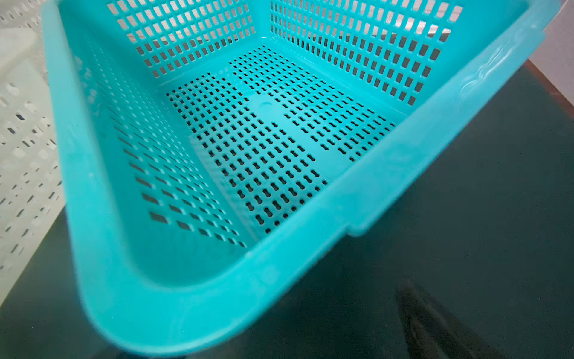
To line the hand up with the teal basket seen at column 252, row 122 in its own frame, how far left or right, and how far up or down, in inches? 2.0 inches left, 1.3 inches up
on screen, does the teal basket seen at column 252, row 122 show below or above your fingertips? above
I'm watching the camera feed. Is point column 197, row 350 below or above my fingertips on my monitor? below
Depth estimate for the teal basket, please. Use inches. about 9.3 inches
